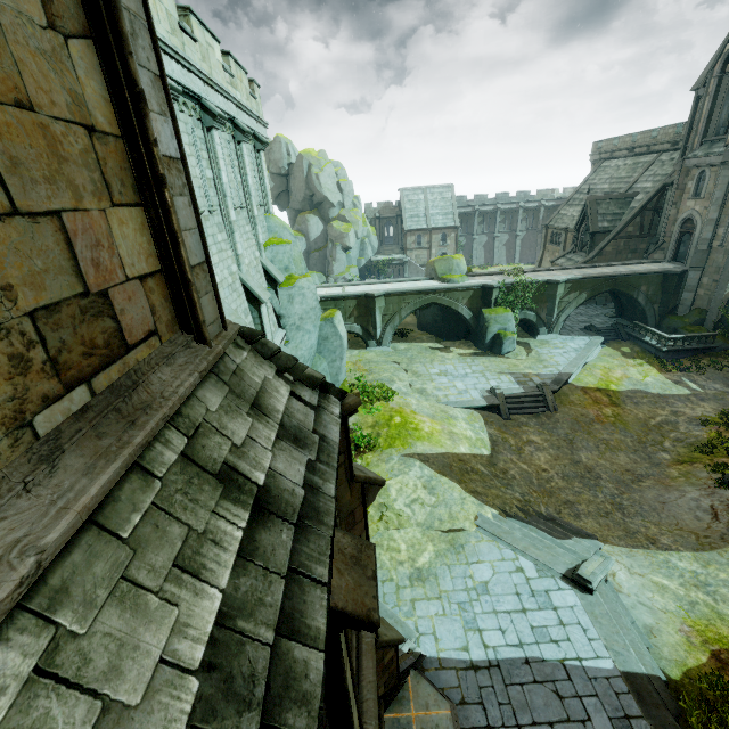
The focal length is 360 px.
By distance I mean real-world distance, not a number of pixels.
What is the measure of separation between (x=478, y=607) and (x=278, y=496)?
1157cm

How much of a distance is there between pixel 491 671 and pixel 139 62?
45.8 feet

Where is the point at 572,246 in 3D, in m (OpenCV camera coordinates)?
(22.53, -12.78, 39.50)

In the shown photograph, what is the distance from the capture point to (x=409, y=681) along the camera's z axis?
9680mm

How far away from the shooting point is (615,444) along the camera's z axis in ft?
65.2

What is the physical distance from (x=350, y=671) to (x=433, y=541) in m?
10.7

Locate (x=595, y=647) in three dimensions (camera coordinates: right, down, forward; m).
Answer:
(6.54, 8.03, 10.34)

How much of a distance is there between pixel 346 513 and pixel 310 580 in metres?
3.35

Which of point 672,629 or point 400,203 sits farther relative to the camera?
point 400,203

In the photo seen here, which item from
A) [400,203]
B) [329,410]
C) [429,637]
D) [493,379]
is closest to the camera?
[329,410]

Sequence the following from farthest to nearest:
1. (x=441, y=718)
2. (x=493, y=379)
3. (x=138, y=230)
(x=493, y=379), (x=441, y=718), (x=138, y=230)

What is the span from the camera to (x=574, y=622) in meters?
11.0

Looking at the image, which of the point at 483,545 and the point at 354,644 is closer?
the point at 354,644

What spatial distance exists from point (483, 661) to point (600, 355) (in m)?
26.0

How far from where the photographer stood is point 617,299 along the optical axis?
33.1 metres

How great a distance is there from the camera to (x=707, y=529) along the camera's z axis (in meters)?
14.2

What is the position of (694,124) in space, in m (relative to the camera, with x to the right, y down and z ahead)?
(27.27, -19.83, 30.14)

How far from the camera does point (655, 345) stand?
1099 inches

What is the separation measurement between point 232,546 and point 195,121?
40.4ft

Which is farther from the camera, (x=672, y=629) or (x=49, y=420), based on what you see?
(x=672, y=629)

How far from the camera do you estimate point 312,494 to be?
133 inches

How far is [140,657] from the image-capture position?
1.69 metres

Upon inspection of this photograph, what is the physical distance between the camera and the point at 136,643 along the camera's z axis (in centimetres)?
171
